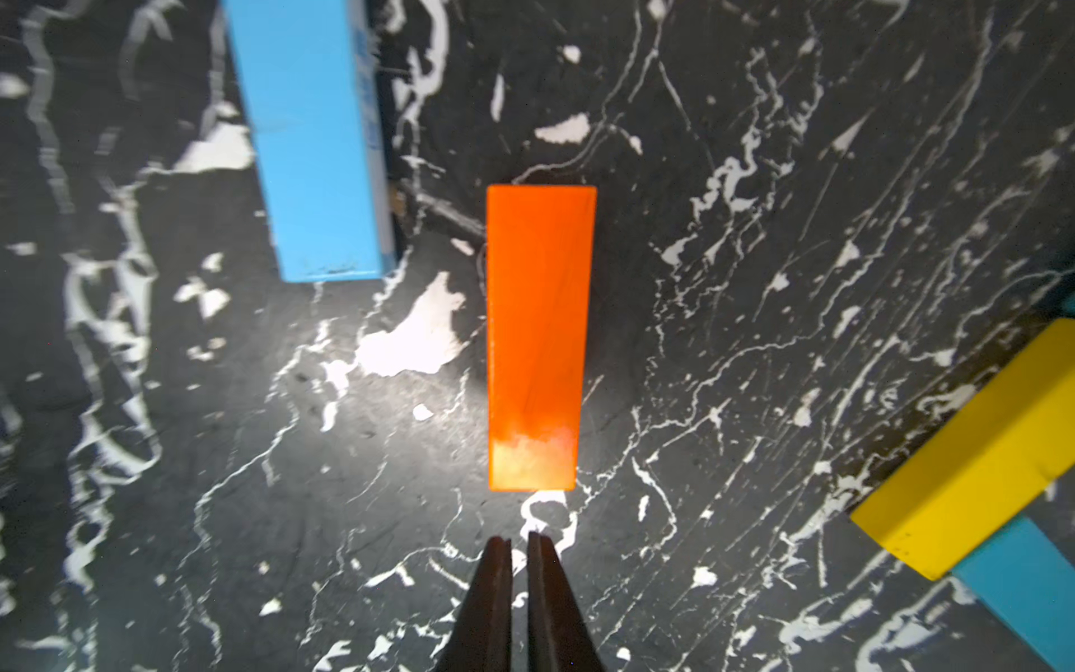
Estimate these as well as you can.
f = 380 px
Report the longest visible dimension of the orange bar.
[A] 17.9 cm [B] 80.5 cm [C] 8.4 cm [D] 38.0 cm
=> C
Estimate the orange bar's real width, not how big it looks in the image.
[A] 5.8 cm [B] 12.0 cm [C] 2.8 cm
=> C
